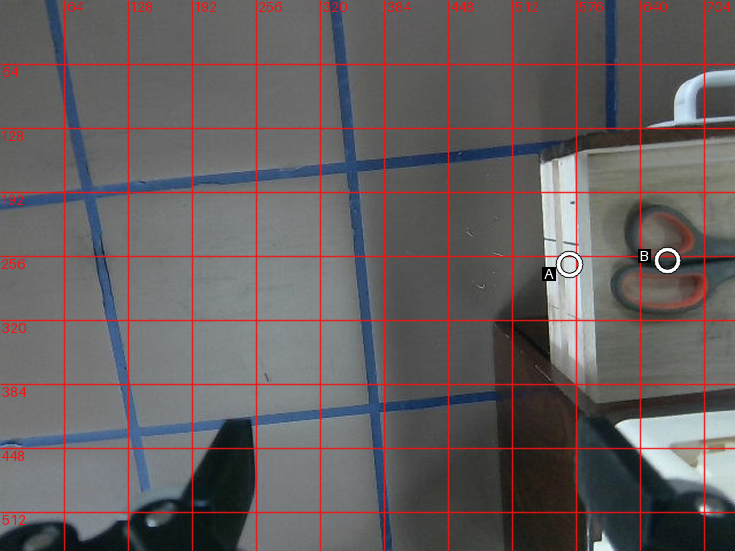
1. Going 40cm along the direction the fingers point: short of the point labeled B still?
No
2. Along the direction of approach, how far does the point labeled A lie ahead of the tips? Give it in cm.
Approx. 22.4cm
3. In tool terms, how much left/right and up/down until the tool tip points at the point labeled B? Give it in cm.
18.9cm right, then 4.8cm up
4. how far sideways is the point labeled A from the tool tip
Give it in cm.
12.9cm right
